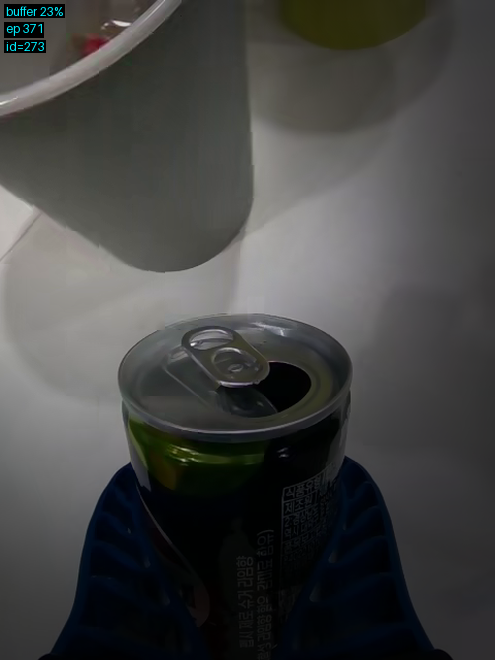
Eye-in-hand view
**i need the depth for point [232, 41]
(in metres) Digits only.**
0.193

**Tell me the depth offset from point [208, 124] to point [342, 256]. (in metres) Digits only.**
0.132

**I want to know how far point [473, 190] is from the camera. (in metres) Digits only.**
0.340

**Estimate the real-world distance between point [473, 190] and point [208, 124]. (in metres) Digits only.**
0.247

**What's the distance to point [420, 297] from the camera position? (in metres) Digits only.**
0.328

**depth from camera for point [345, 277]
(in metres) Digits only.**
0.341

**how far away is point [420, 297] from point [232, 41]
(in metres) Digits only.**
0.230

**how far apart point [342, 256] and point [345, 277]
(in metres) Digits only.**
0.020

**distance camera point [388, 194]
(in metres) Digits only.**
0.350

